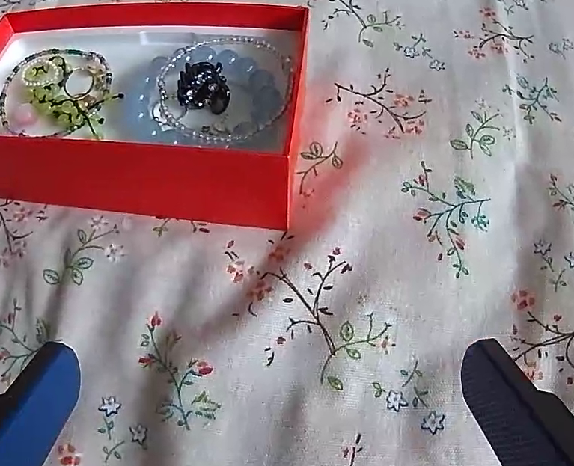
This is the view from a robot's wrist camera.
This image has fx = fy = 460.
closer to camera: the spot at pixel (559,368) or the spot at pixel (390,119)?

Looks like the spot at pixel (559,368).

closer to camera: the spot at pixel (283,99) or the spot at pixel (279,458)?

Looks like the spot at pixel (279,458).

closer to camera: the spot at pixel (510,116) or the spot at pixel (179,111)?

Looks like the spot at pixel (179,111).

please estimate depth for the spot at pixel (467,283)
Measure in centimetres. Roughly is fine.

Estimated at 20 cm.

